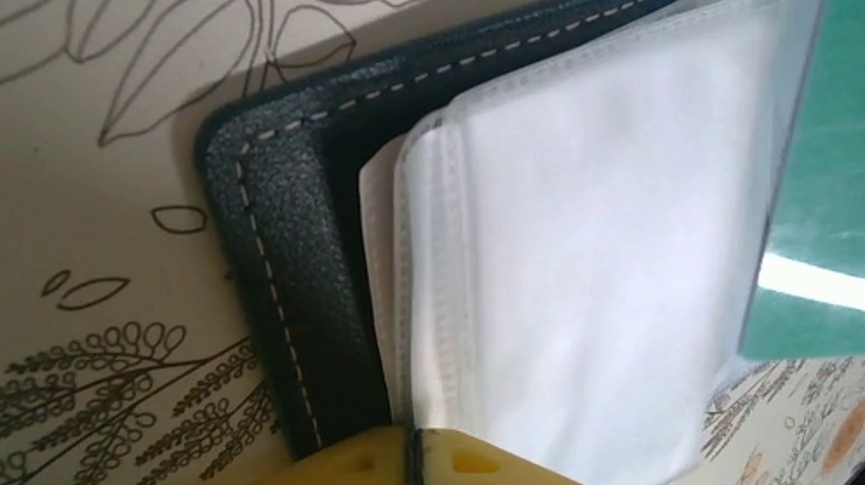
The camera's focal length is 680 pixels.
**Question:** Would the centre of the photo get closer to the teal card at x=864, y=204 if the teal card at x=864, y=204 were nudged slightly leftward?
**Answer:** yes

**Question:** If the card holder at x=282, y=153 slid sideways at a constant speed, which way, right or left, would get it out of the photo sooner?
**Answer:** left

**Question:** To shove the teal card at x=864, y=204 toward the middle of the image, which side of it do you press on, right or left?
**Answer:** right

